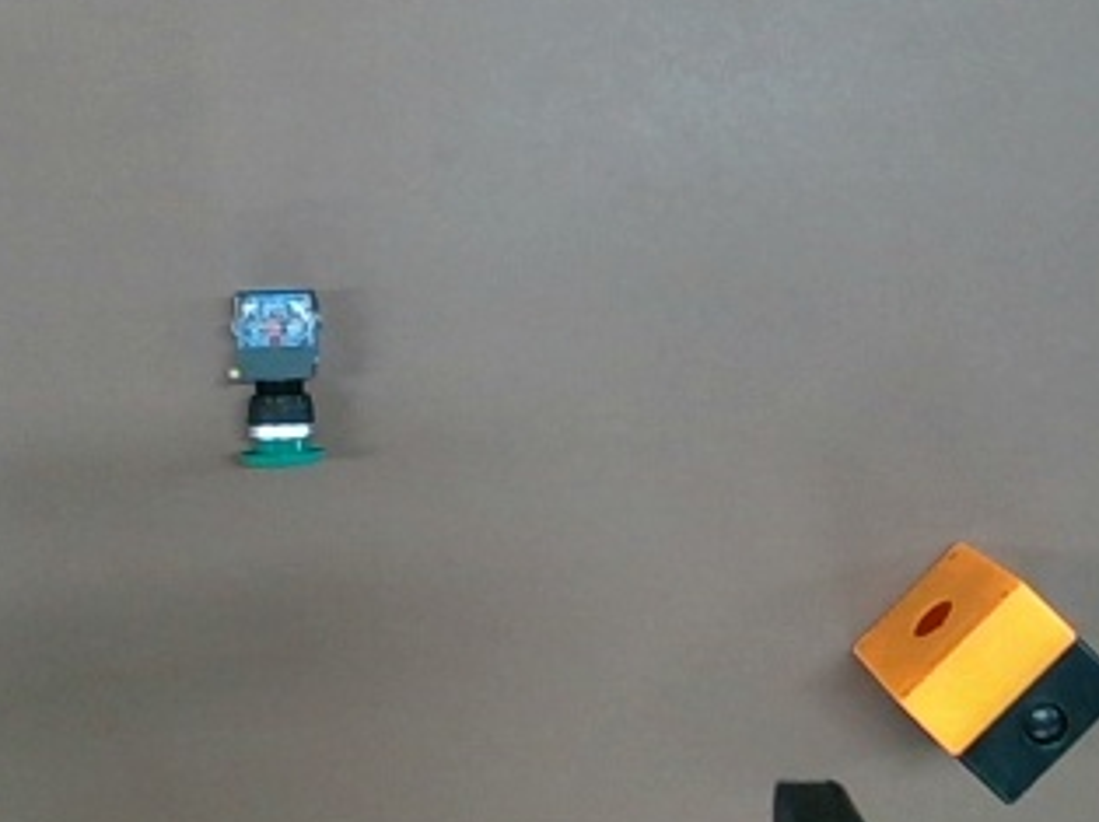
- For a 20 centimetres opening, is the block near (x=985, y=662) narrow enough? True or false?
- True.
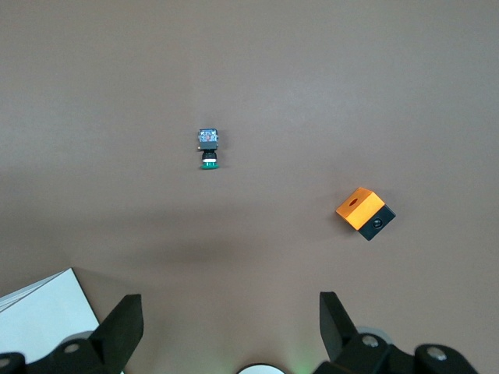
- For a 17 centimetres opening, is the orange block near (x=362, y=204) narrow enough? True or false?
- True.
